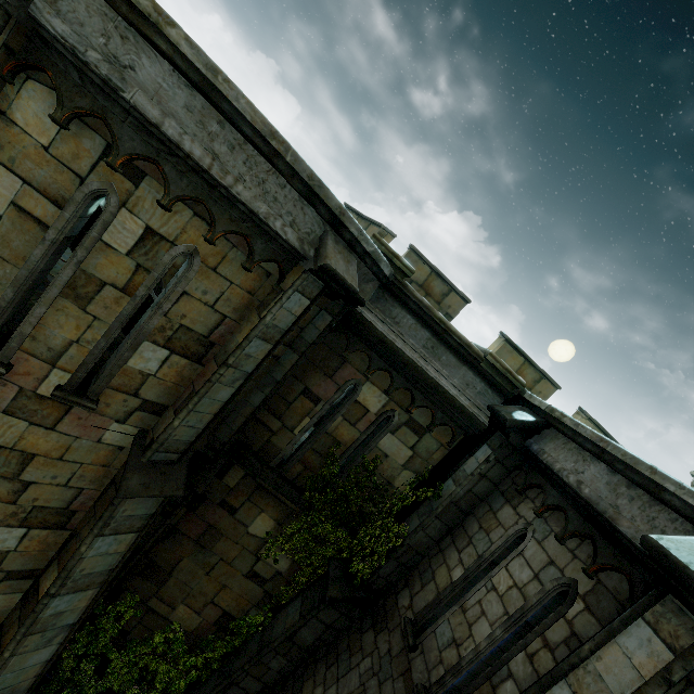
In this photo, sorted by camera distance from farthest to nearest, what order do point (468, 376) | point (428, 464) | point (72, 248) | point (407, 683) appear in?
point (428, 464)
point (468, 376)
point (407, 683)
point (72, 248)

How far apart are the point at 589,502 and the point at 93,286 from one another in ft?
21.9

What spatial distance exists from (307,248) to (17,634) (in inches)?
283

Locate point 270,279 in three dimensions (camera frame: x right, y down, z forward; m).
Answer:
(-1.10, -0.97, 4.98)

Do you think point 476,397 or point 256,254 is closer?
point 256,254

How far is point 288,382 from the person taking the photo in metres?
6.76

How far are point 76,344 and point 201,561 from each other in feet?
17.4

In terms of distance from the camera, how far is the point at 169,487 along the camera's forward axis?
556 cm

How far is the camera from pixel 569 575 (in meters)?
4.27

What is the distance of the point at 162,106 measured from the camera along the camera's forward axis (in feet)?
11.3

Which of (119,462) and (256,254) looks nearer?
(256,254)

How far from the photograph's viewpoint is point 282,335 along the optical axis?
17.5 feet

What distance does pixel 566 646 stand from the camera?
150 inches

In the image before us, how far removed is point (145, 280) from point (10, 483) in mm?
3477

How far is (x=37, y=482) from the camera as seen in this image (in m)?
4.91

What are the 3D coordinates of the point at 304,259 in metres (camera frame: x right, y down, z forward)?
(-0.60, -1.22, 4.84)

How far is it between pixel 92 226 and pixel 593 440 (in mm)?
6901

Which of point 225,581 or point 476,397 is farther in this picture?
point 225,581

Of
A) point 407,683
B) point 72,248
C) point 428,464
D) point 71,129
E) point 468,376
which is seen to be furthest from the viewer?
point 428,464

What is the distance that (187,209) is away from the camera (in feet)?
13.4

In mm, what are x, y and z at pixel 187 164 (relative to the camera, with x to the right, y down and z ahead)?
(-1751, -2000, 3799)

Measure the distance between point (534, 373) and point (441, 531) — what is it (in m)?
6.34

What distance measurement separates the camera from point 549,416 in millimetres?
5887
